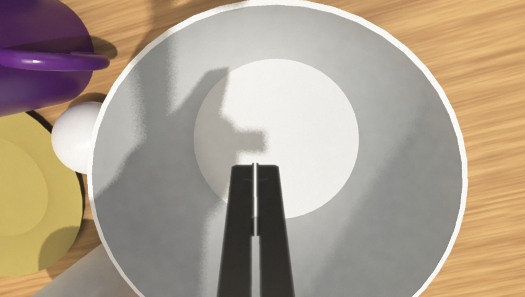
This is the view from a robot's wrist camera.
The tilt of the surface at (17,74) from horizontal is 90°.
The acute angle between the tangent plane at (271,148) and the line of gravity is 90°.
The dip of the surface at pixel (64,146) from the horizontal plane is 12°.
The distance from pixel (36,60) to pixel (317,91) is 0.188 meters.
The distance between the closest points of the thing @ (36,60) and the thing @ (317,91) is 0.039 meters.
